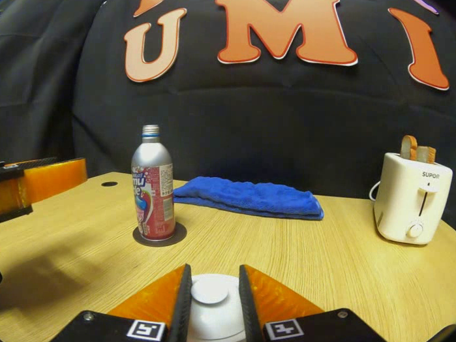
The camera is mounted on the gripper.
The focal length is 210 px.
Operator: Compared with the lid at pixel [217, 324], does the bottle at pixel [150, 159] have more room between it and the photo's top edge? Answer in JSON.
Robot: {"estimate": "no"}
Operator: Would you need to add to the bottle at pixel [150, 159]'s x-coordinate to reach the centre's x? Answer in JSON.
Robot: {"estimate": "yes"}
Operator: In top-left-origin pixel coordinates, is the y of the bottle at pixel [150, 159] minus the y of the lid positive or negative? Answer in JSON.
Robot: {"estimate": "negative"}
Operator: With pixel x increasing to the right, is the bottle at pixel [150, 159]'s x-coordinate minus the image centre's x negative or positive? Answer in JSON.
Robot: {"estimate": "negative"}
